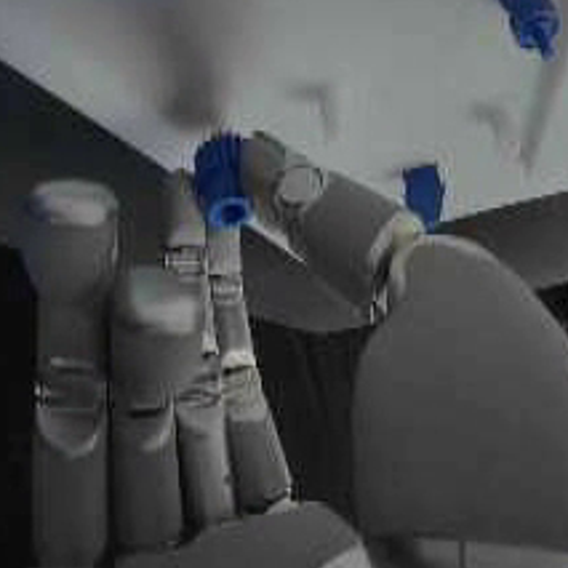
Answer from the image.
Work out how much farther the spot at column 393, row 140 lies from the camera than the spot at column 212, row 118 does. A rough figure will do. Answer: 0.02 metres
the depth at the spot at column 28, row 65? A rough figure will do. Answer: 0.09 metres
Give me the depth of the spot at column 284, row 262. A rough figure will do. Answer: 0.29 metres
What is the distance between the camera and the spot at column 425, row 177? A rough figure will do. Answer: 0.17 metres
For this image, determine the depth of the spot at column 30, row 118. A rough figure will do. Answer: 0.11 metres
